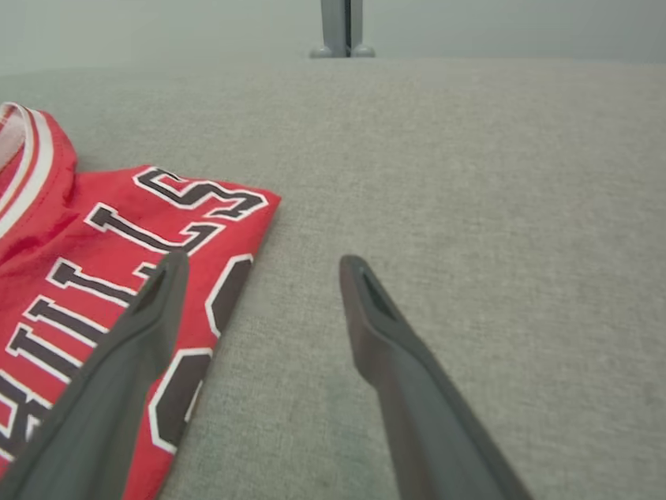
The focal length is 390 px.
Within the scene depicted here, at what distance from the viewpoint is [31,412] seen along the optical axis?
0.409ft

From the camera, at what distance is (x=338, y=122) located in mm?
268

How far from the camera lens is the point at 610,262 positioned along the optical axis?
0.606 ft

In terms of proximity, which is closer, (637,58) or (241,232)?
(241,232)

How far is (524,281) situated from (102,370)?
6.60 inches

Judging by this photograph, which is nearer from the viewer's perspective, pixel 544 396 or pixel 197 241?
pixel 544 396

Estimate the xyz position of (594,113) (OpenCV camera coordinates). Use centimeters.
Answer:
(16.1, -8.5, 26.3)

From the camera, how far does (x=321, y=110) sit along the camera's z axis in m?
0.28

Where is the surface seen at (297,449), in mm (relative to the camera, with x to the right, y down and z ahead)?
(-13, 73, 142)

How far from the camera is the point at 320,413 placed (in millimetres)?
149

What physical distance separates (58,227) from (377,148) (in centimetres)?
18.5

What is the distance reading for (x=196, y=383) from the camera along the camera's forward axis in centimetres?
14.8

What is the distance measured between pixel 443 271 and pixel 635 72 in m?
0.25

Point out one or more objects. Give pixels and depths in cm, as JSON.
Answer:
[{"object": "garment", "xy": [26, 294], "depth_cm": 15.5}]

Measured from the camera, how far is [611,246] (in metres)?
0.19

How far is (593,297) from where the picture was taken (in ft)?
0.57

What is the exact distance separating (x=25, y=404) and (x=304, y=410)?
105 millimetres

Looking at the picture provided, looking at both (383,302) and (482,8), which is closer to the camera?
(383,302)
